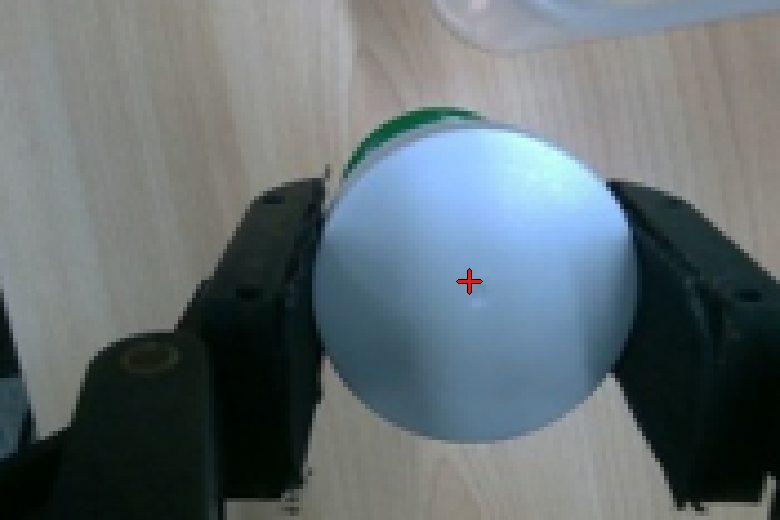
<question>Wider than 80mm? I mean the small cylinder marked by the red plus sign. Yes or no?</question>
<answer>no</answer>
